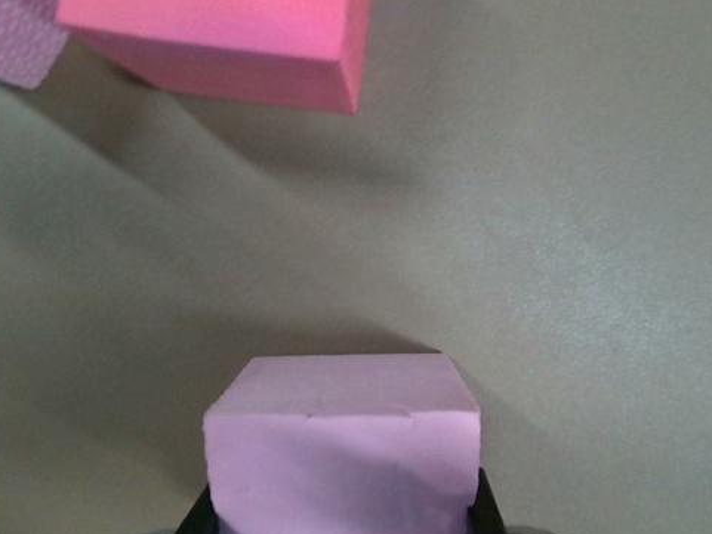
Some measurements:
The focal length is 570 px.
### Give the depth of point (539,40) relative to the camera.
About 175 mm from the camera.

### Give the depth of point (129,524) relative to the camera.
About 192 mm from the camera.

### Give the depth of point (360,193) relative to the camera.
About 181 mm from the camera.

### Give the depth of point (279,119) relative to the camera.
About 179 mm from the camera.

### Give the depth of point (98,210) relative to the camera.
About 184 mm from the camera.

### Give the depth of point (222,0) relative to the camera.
About 119 mm from the camera.

